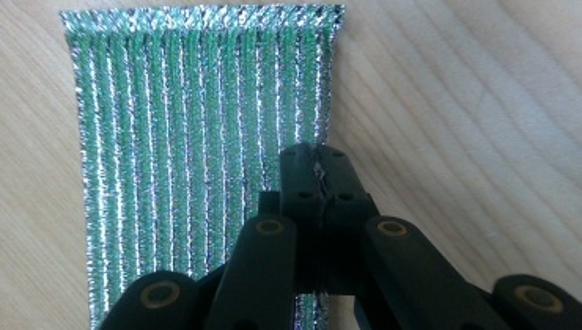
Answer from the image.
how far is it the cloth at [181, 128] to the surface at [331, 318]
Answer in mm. 79
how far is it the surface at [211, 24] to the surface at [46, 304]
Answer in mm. 140
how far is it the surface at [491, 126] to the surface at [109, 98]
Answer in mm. 125
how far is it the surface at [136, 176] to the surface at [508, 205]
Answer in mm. 126
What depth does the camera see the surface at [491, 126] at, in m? 0.115
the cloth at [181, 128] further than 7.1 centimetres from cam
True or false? True.
